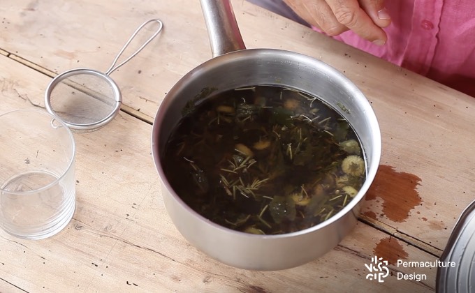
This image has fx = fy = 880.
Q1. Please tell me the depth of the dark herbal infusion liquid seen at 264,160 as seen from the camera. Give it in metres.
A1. Roughly 0.691 metres from the viewpoint.

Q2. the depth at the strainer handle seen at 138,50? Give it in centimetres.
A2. About 80.6 centimetres.

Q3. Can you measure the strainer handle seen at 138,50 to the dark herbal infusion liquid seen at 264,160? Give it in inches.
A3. 7.4 inches

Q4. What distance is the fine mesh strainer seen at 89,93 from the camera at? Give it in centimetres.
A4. Around 78.0 centimetres.

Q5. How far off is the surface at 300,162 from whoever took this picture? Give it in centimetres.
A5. Depth: 69.0 centimetres.

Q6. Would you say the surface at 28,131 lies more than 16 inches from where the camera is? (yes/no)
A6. yes

